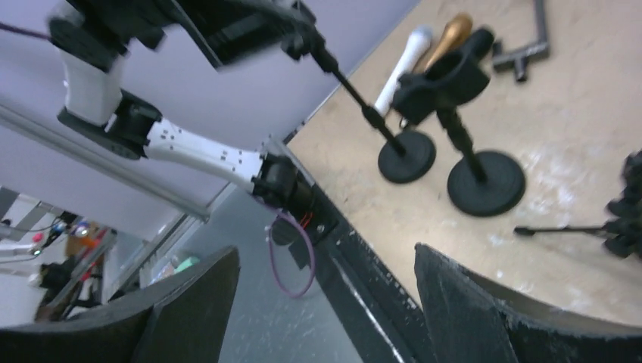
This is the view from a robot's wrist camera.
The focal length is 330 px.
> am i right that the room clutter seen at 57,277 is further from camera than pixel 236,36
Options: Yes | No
Yes
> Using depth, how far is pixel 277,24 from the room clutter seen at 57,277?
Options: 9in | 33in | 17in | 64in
64in
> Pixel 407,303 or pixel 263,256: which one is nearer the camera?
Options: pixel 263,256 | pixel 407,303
pixel 407,303
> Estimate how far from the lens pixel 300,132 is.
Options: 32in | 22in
32in
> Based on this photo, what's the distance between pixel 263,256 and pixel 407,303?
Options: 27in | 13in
13in
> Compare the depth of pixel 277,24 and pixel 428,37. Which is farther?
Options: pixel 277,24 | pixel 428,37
pixel 428,37
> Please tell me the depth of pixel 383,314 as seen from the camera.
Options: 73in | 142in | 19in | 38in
19in
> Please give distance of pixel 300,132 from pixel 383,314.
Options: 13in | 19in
19in
